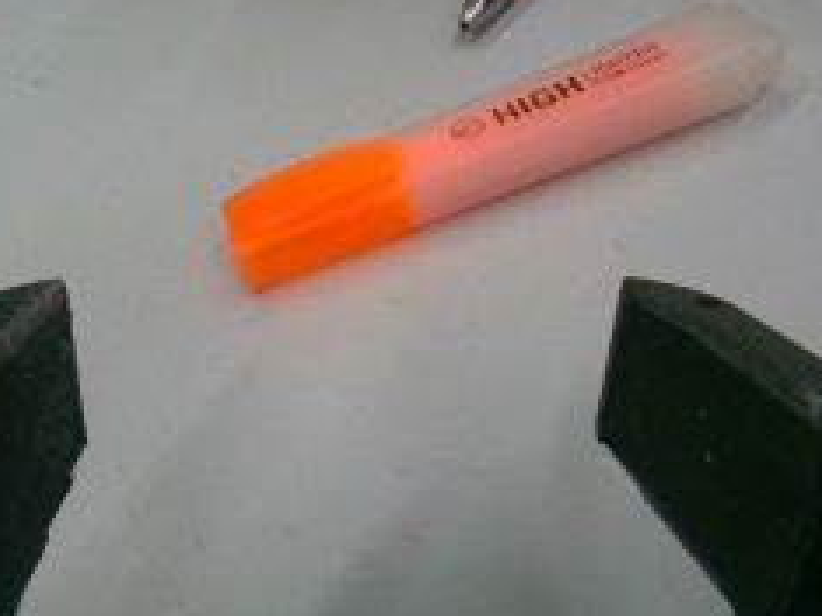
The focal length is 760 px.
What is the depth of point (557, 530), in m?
0.122
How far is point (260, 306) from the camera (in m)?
0.170
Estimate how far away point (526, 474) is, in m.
0.129
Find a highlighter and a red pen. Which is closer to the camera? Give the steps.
Highlighter: pixel (358, 194), depth ≈ 16.3 cm
Red pen: pixel (477, 19), depth ≈ 20.1 cm
Compare the depths: 16.3 < 20.1
Answer: highlighter
